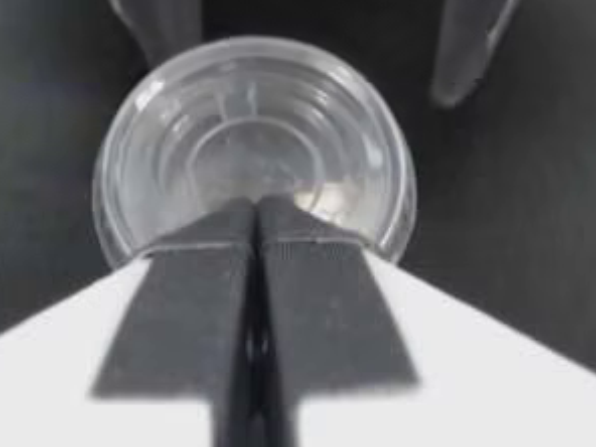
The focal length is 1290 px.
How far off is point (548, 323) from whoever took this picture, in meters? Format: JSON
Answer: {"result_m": 0.206}
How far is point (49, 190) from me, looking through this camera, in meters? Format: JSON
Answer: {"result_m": 0.213}
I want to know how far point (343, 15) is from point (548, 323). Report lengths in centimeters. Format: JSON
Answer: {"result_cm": 6.4}
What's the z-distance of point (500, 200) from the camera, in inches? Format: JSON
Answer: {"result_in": 8.4}
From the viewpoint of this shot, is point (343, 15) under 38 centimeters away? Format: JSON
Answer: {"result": true}
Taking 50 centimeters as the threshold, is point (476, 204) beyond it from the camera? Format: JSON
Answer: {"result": false}
